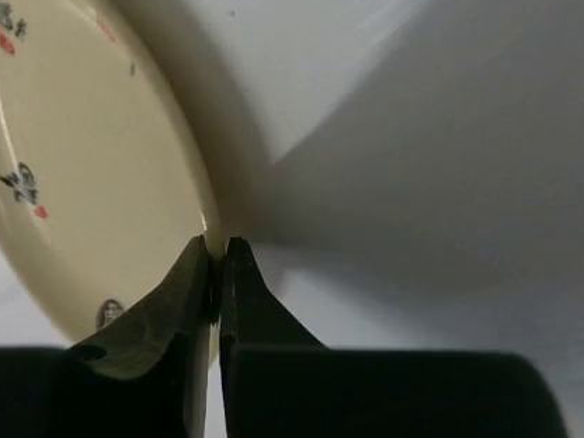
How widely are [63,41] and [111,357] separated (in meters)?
0.112

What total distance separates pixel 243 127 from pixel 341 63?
0.109 feet

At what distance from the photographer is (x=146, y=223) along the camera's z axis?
168mm

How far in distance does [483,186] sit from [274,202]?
5.2 cm

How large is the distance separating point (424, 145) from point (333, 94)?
19mm

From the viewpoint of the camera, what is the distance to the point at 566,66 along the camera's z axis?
0.074m

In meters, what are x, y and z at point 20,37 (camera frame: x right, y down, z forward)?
(-0.085, -0.057, 0.162)

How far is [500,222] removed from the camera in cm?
9.5

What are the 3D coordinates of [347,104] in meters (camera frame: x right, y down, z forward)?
(0.010, -0.021, 0.101)

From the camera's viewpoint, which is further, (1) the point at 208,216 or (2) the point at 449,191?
(1) the point at 208,216

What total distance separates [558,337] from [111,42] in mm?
116

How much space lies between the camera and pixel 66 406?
34 millimetres

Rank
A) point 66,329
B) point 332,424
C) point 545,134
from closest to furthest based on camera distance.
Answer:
1. point 332,424
2. point 545,134
3. point 66,329

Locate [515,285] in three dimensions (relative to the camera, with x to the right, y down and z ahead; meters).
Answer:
(0.038, 0.011, 0.100)

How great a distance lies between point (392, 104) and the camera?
0.095 metres

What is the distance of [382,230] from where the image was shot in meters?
0.114

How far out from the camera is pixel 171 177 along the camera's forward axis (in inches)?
5.79

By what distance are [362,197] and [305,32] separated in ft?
0.113

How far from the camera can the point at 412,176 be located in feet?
0.331

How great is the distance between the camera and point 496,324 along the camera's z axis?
0.108m

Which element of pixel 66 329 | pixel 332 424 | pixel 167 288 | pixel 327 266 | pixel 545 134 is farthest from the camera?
pixel 66 329

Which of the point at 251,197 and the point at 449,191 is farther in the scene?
the point at 251,197

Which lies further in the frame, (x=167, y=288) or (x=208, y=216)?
(x=208, y=216)
